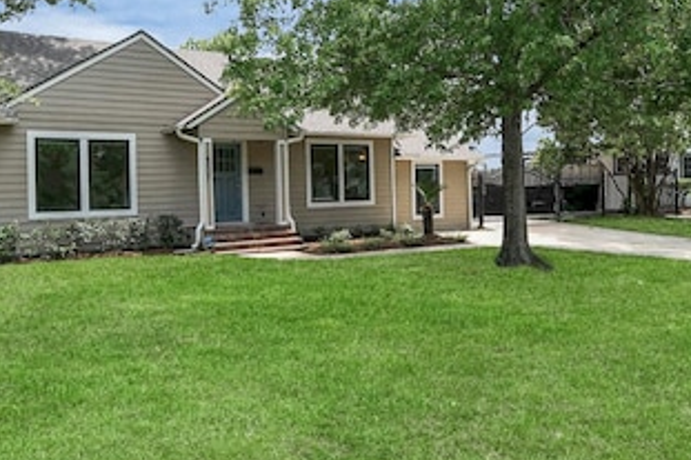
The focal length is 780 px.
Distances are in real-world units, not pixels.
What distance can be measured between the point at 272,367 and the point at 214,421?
1.19 m

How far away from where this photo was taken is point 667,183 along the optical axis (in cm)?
2760

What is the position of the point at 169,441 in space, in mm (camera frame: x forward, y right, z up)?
(4450, -983, -1177)

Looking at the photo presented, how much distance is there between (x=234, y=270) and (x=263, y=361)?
16.3 ft

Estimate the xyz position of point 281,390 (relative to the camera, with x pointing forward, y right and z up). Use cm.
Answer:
(540, -44, -109)

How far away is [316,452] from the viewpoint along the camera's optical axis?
4.33 meters

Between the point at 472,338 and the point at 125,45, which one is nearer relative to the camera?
the point at 472,338

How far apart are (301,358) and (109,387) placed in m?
1.47

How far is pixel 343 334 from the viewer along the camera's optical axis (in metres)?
6.98

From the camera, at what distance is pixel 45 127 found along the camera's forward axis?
14.0 meters

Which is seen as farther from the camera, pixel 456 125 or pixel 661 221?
pixel 661 221

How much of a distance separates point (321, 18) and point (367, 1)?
2.50ft

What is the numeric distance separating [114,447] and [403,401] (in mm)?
1824

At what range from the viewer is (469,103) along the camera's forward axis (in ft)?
40.5

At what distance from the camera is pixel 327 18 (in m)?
11.4

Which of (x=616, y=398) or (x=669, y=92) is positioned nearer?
(x=616, y=398)

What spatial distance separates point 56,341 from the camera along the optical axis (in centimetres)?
674

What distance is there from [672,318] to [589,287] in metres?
1.92

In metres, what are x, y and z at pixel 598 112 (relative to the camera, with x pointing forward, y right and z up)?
(14.86, 4.91, 2.29)

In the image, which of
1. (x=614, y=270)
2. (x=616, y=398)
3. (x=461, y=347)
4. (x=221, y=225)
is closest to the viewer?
(x=616, y=398)

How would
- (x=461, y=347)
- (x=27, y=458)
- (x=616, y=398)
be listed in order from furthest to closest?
(x=461, y=347) > (x=616, y=398) > (x=27, y=458)

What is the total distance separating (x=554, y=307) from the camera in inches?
318

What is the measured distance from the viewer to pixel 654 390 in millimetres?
5312
